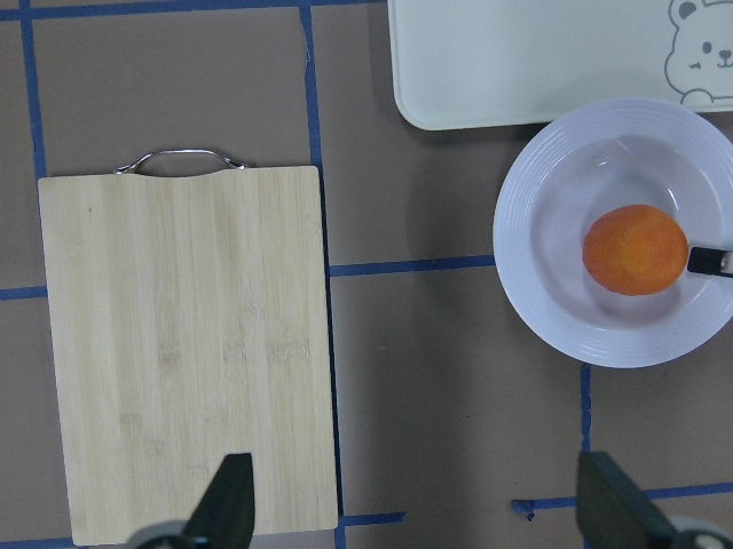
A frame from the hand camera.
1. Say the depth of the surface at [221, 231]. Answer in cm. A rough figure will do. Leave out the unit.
46
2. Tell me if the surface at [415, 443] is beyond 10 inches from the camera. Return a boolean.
true
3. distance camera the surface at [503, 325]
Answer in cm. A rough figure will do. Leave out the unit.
50
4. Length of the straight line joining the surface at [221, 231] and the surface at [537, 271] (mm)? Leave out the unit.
283
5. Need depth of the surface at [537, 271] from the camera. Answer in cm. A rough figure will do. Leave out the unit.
48
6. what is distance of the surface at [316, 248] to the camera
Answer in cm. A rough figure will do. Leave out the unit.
47
